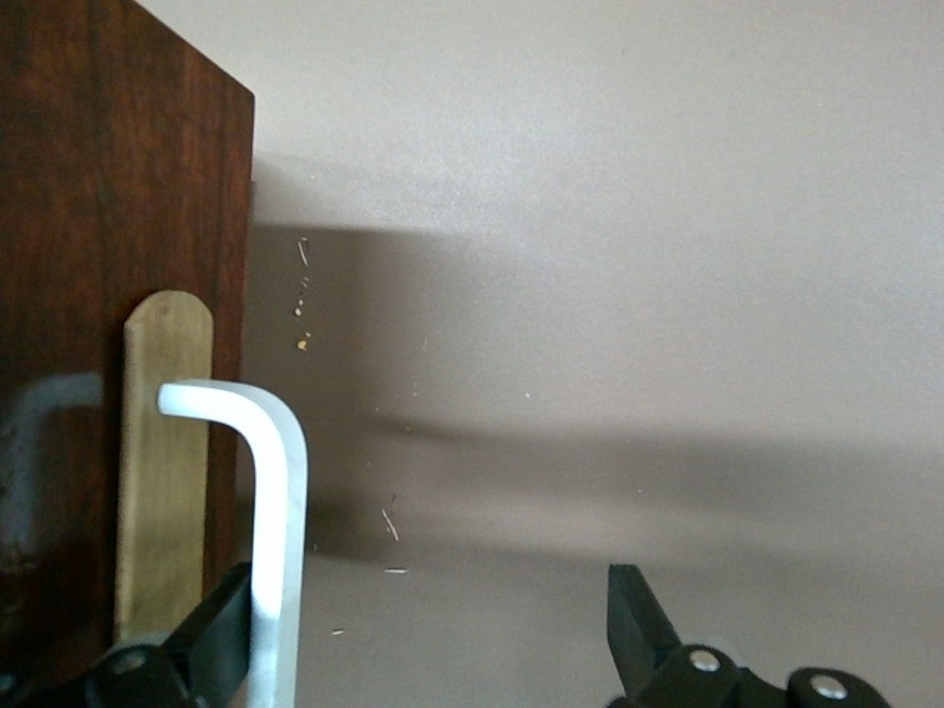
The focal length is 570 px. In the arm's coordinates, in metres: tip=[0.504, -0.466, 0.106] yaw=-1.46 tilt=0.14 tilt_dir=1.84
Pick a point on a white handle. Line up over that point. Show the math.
White handle: pixel (278, 561)
Going straight down, the gripper lands at: (488, 461)
Gap right in the picture ≈ -0.032 m
Gap up in the picture ≈ 0.019 m, after correcting for the viewing angle (in raw pixels, the point is below the landing spot)
Picture right, in the arm's axes = (cos(yaw), sin(yaw)) = (cos(-1.46), sin(-1.46)) = (0.111, -0.994)
Picture up, in the arm's axes = (-sin(yaw), cos(yaw)) = (0.994, 0.111)
Move = gap right · picture right + gap up · picture up = -0.032 · (0.111, -0.994) + 0.019 · (0.994, 0.111) = (0.015, 0.034) m
New position = tip + move = (0.504, -0.466) + (0.015, 0.034) = (0.519, -0.432) m
Distance to move = √(0.015² + 0.034²) = 0.037 m
Lined up already (within 0.02 m)? 0.037 ≥ 0.02, so no
